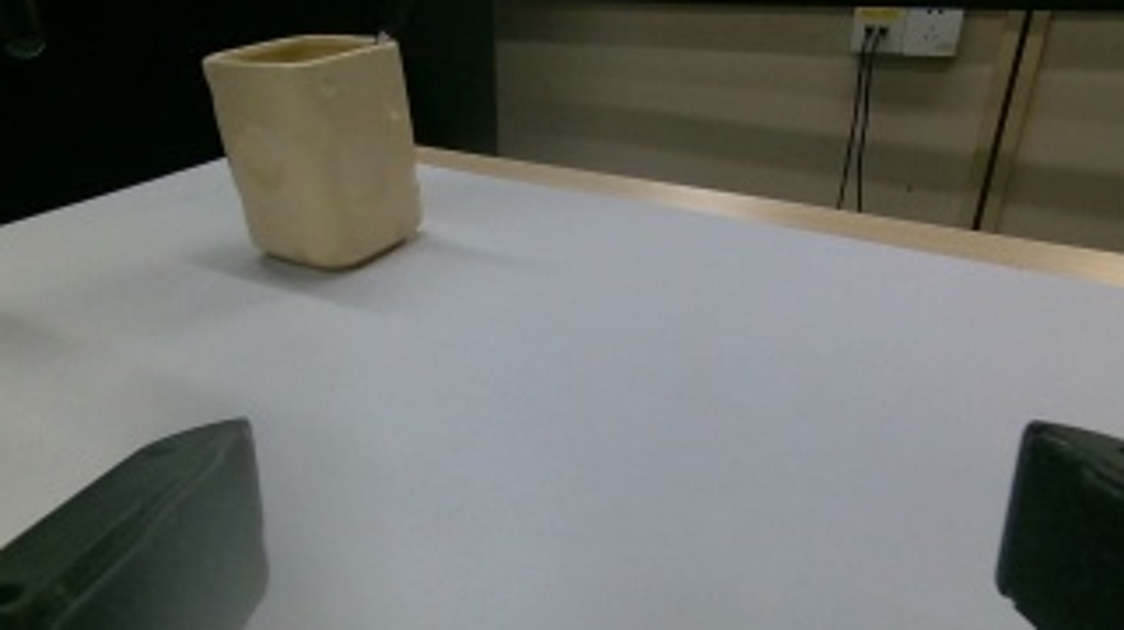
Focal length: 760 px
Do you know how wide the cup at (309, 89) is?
about 9.6 cm
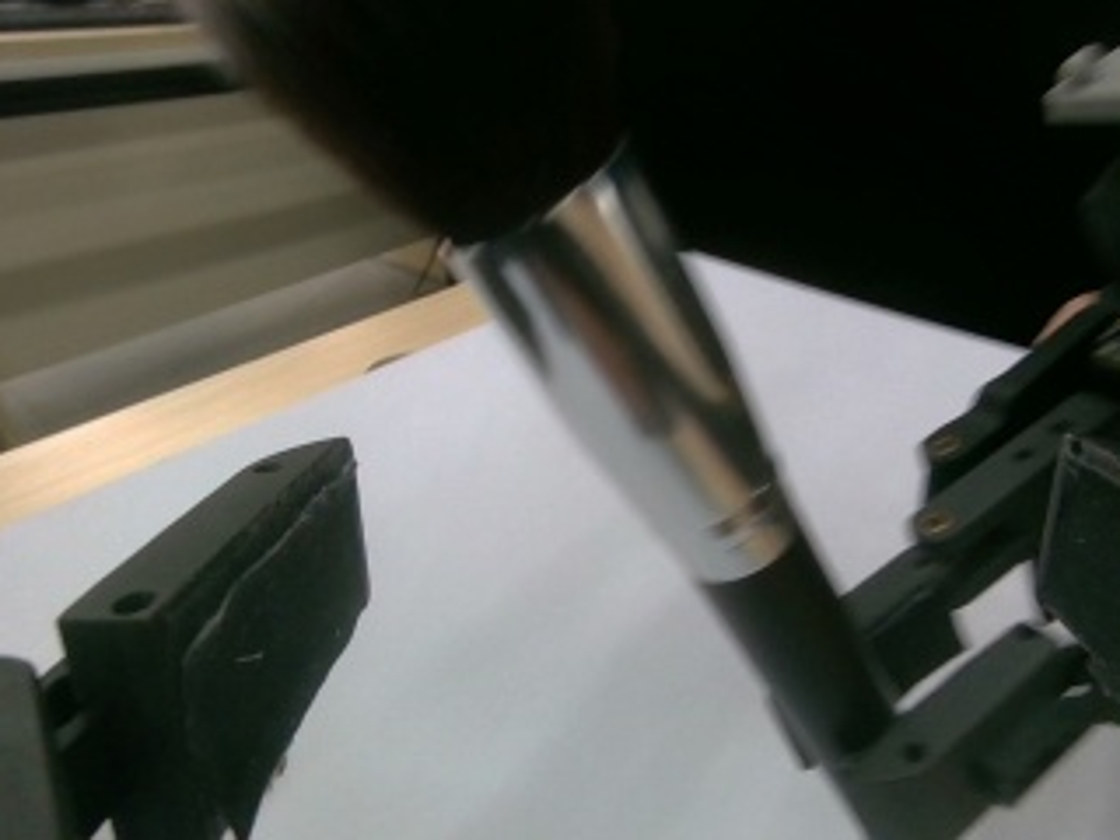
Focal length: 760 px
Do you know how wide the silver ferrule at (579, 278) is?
about 1.5 cm
